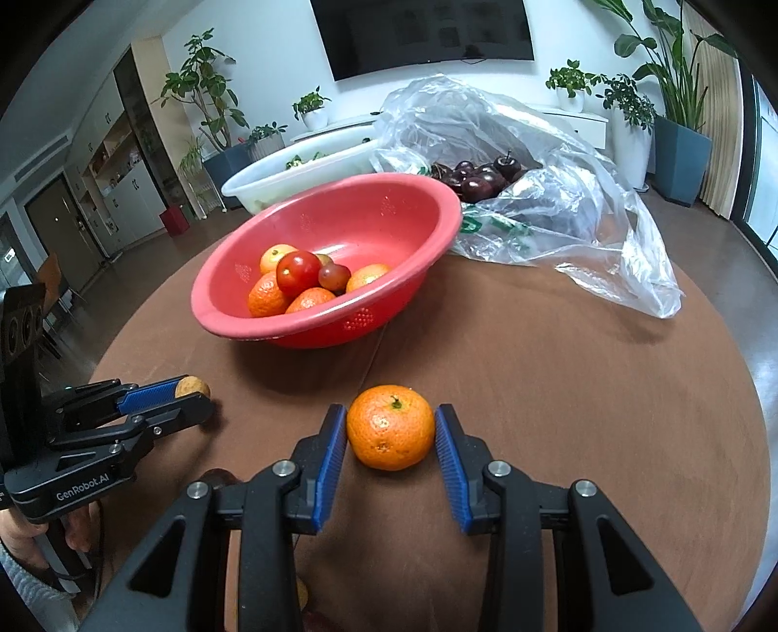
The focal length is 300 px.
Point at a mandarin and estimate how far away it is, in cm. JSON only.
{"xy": [390, 427], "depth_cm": 11.0}
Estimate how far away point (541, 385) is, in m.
0.14
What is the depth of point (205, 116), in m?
1.59
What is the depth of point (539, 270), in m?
0.20
